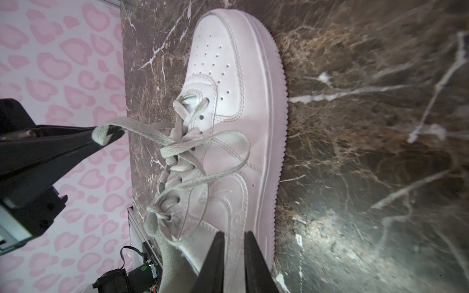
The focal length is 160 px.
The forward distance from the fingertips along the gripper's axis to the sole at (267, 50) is 3.9 inches.
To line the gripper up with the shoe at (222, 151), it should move 0.3 inches left and 1.0 inches up.
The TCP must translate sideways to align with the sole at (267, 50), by 1.2 inches right.
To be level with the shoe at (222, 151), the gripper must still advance 2.2 inches.
